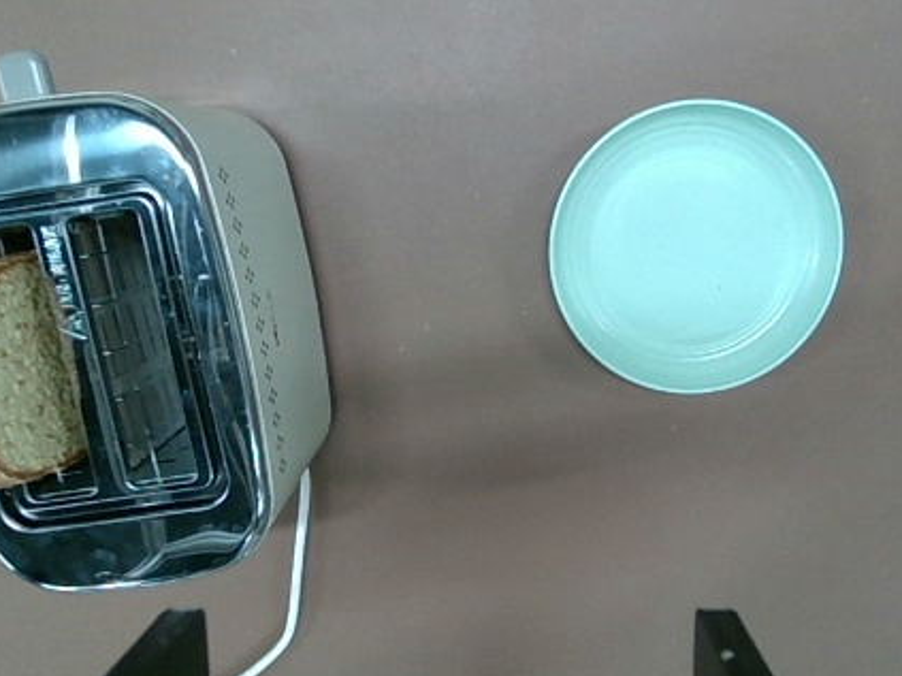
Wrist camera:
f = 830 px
In the wrist cam view, is the toaster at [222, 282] up or down from where the gripper points, and by how much? -> 2.2 inches up.
What lateral and vertical jog brings the TCP onto the line toward the pale green plate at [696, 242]? -> 5.6 inches right, 3.0 inches up.
I'm aiming for the toaster: left or right from here? -> Left.
Would the gripper still be short of the toaster after advancing 7 inches in the direction it points? -> Yes.
